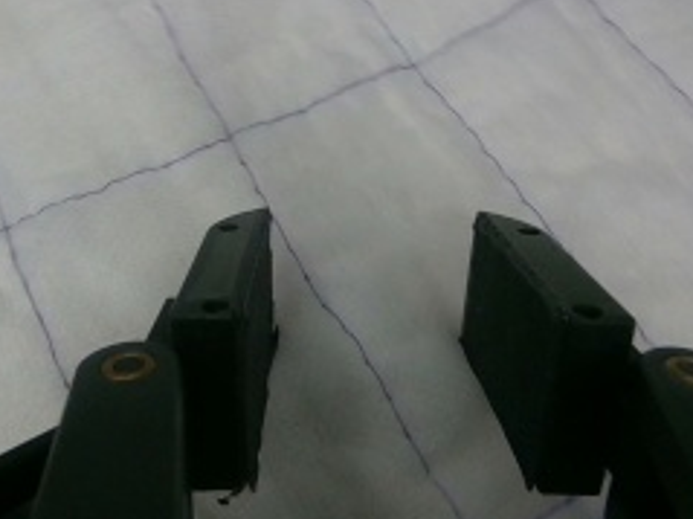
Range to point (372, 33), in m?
0.177 m

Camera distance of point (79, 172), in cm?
15.2 cm

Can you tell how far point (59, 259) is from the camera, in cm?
14.1 cm

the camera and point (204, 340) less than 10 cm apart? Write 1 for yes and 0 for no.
1

